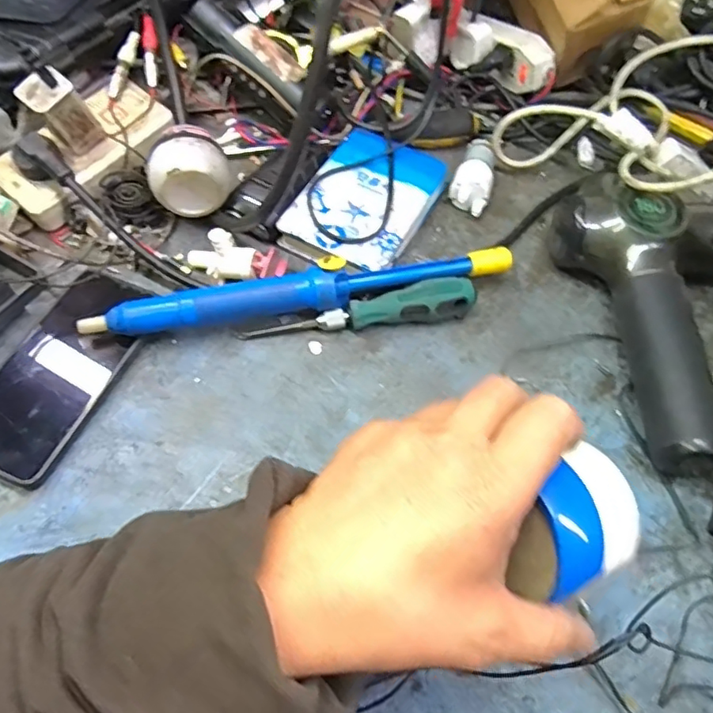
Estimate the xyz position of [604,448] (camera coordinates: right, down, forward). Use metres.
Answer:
(0.178, 0.065, 0.411)

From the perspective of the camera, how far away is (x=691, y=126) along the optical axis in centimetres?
55.5

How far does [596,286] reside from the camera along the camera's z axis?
488 millimetres

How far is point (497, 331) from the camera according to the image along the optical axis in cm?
46.1

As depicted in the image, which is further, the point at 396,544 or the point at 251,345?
the point at 251,345

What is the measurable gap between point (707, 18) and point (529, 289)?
1.165 ft

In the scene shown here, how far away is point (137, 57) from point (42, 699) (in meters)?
0.51

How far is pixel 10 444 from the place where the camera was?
0.38 meters

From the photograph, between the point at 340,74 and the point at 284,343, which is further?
the point at 340,74

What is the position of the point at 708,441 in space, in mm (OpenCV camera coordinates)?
(224, 54, 363)

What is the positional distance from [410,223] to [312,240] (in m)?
0.09

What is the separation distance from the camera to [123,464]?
39.1cm

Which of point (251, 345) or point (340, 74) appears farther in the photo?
point (340, 74)

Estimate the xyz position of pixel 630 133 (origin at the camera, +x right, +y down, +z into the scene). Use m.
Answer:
(0.233, -0.190, 0.480)

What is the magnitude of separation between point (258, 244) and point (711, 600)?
1.360 feet

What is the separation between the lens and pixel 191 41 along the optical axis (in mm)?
565

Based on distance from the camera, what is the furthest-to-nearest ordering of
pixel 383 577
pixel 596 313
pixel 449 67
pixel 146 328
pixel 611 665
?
pixel 449 67
pixel 596 313
pixel 146 328
pixel 611 665
pixel 383 577

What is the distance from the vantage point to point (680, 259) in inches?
17.50

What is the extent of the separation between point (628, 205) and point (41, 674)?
468 mm

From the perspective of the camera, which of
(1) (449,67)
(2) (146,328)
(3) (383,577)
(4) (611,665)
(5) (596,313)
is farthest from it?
(1) (449,67)

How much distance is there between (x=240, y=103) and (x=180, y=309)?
11.08 inches

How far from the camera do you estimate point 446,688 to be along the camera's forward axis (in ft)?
1.09

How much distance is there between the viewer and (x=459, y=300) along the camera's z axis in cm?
44.1
